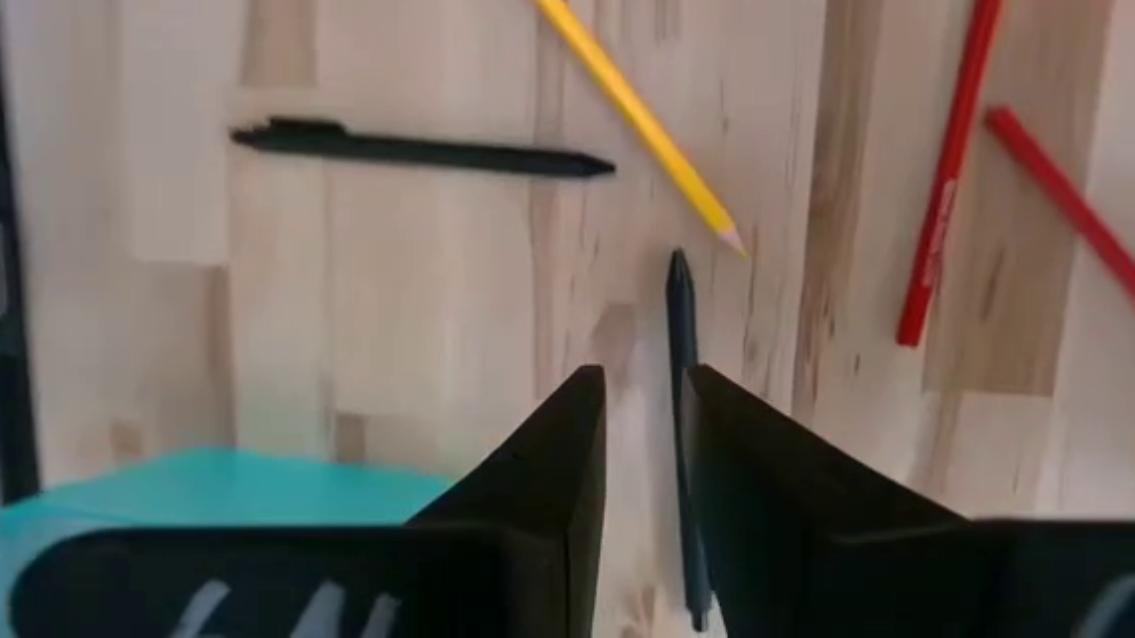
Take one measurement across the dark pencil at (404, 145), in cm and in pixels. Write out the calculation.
True size ≈ 14.8 cm
Opposite edges: (233, 130), (613, 165)
Size in the image = √((613 - 233)² + (165 - 130)²) = 382 px
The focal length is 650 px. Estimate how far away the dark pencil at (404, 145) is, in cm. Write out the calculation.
Depth = focal length × true size / size in the image = 650 × 14.8 / 382 = 25.2 cm
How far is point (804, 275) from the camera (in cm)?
22.9
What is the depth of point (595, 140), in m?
0.232
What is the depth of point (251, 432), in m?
0.266
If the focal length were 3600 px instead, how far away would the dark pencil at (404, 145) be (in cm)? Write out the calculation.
Depth = focal length × true size / size in the image = 3600 × 14.8 / 382 = 139.5 cm
